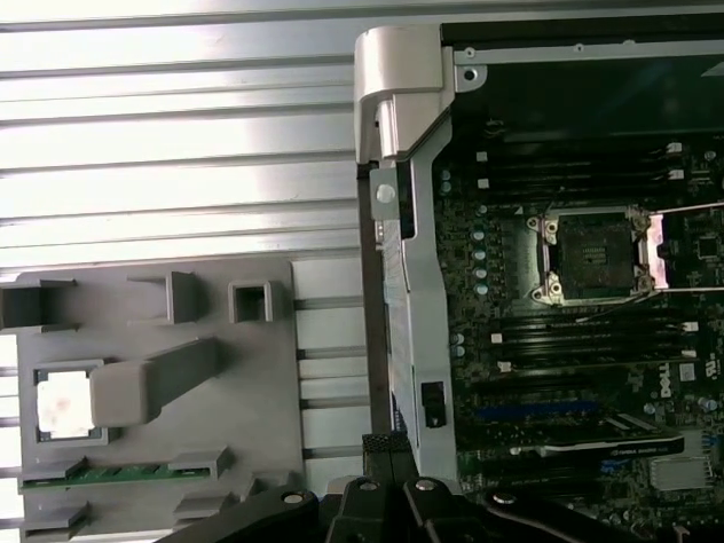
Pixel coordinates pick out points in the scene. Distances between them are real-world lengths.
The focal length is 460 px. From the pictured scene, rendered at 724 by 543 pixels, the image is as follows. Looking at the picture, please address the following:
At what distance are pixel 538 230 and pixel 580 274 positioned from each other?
0.046 metres

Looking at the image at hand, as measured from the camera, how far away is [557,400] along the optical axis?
1.132 ft

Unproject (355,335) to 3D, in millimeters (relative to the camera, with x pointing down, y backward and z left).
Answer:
(51, -365, 5)

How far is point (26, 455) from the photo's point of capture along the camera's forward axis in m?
0.348

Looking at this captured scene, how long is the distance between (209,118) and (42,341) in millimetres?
221

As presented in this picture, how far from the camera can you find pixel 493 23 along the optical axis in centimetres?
20.1

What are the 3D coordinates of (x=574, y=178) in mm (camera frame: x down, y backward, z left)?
(-72, -352, -165)

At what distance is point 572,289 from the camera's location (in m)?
0.348

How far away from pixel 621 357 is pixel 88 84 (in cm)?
47.8

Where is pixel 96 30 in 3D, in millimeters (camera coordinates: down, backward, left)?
(-198, -371, 218)

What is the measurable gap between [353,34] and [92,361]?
33.2 cm

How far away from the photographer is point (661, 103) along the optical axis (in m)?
0.289

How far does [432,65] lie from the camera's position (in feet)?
0.659

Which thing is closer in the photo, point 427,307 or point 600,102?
point 427,307

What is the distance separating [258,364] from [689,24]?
0.332 meters

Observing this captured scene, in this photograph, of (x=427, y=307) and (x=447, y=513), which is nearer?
(x=447, y=513)

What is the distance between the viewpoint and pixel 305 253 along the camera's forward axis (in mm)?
367

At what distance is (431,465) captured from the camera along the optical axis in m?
0.195

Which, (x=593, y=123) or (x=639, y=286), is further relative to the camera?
(x=639, y=286)

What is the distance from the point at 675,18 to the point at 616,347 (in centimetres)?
23.0

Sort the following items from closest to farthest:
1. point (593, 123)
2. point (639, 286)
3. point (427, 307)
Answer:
point (427, 307) < point (593, 123) < point (639, 286)

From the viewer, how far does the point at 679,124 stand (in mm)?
336

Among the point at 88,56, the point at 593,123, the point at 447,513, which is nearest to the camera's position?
the point at 447,513
